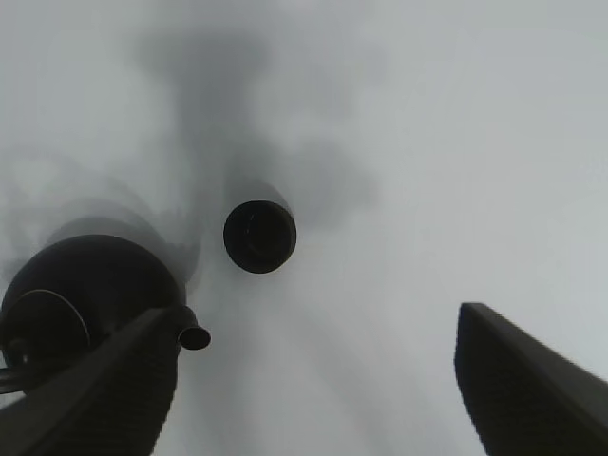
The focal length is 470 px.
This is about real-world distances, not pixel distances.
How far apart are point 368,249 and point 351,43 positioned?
5.46 inches

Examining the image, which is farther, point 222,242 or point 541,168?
point 222,242

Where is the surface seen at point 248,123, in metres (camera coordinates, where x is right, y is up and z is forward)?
(-0.040, 0.064, 0.341)

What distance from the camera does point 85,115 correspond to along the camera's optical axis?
36.3 cm

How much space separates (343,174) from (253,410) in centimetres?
18.9

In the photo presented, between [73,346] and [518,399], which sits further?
[73,346]

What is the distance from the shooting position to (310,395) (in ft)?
1.133

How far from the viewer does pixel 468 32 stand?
29.8cm

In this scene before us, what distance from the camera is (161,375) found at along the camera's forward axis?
0.085 m

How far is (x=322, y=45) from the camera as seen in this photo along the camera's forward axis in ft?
1.058

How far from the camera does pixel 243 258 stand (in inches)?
12.70

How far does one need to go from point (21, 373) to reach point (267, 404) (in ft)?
0.580

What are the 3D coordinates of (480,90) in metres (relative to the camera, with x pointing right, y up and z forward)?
(0.110, 0.076, 0.299)

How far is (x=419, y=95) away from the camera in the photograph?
30.9 centimetres

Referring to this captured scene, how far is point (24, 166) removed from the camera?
372mm

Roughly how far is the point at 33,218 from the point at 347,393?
0.272 meters

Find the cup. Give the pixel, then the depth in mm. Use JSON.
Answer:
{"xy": [260, 237], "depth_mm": 325}
